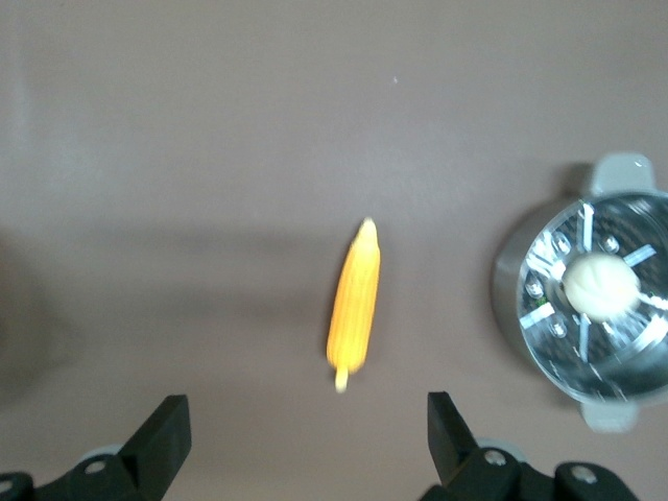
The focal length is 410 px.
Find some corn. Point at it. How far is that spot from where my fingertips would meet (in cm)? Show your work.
Where the fingertips would meet: pixel (310, 399), depth ≈ 16.4 cm
Corn: pixel (358, 282), depth ≈ 46.4 cm
Ahead = object depth - fingertip depth = 46.4 - 16.4 = 30.0 cm
Right of the fingertips ≈ 3.6 cm
Down from the fingertips ≈ -2.5 cm
Straight-line distance = √(ahead² + right² + down²) = √(30.0² + 3.6² + (-2.5)²) = 30.3 cm
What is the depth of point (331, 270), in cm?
50.3
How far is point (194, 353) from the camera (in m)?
0.52
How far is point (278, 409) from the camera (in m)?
0.53
